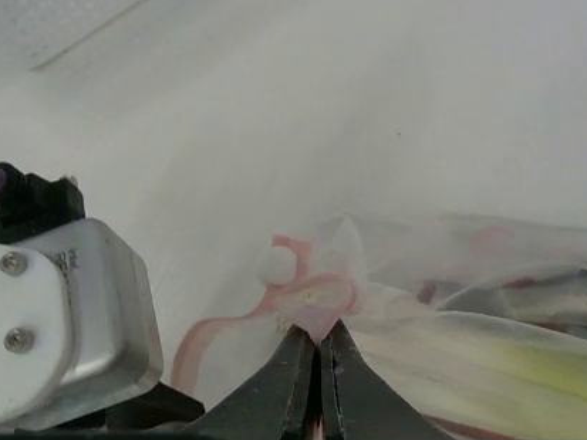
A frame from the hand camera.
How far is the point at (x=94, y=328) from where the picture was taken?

12.7 cm

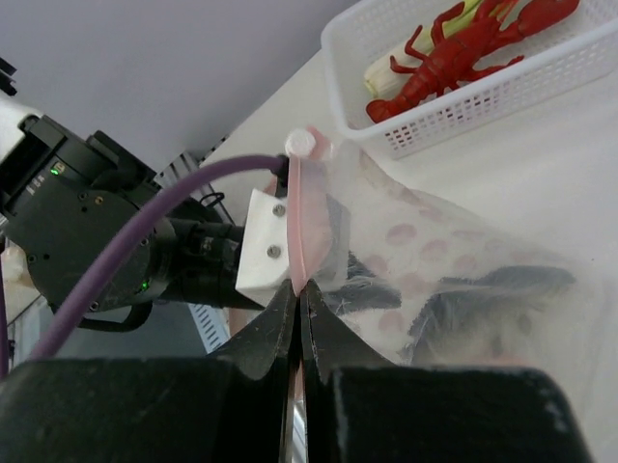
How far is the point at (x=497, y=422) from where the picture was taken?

3.1 cm

